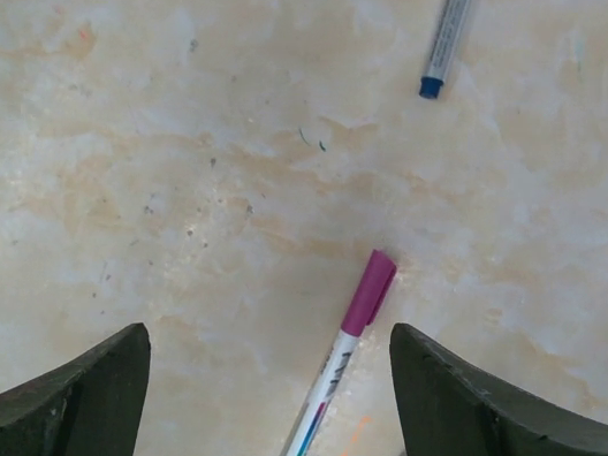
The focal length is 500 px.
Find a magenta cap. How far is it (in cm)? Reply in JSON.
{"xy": [367, 291], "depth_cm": 23.9}
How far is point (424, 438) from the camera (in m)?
0.114
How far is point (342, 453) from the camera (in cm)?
25.7
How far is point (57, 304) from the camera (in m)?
0.262
